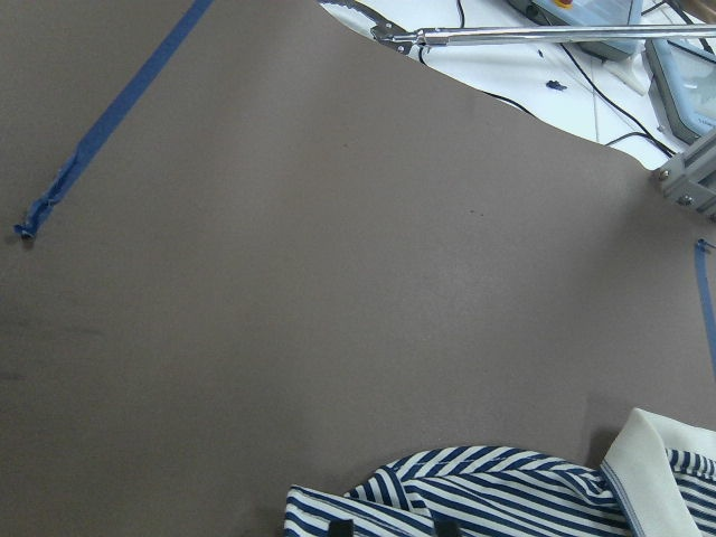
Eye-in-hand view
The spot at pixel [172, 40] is zero inches above the table.
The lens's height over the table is nine inches.
